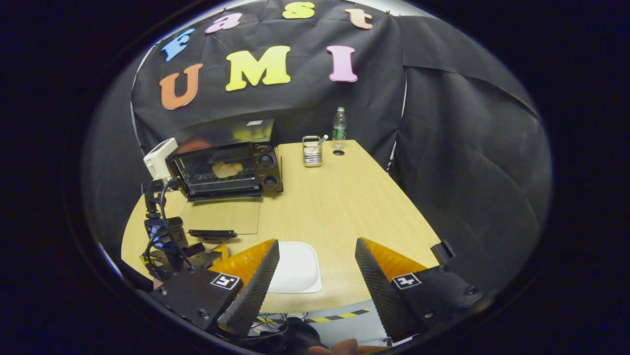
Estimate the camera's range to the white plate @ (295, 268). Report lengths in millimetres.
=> Roughly 266 mm.
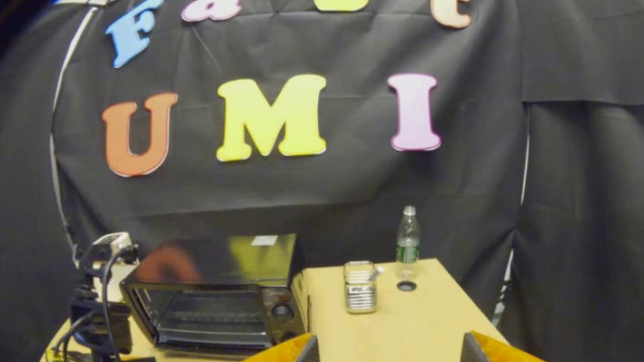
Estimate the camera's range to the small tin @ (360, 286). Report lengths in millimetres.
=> Roughly 625 mm.
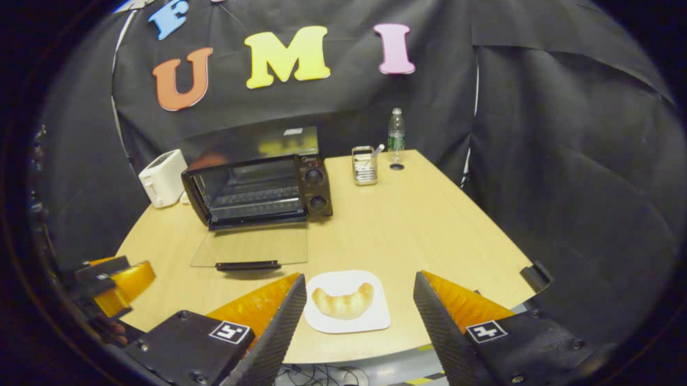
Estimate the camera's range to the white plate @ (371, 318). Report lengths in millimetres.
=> Roughly 295 mm.
